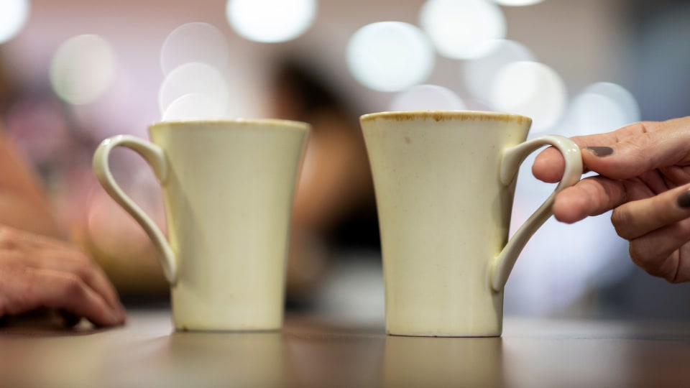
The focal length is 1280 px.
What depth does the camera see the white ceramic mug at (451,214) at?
Close to 63.5 centimeters.
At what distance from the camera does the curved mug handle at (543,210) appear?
Its depth is about 60.9 centimeters.
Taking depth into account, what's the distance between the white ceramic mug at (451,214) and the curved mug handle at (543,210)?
5.0 centimeters or so.
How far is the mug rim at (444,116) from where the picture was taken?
I'd say 62.7 centimeters.
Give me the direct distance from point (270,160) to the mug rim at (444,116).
It comes to 10.3 centimeters.
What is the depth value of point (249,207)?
Approximately 67.6 centimeters.
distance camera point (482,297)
Depth: 63.6 centimeters.
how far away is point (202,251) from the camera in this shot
Estimated at 67.5 centimeters.
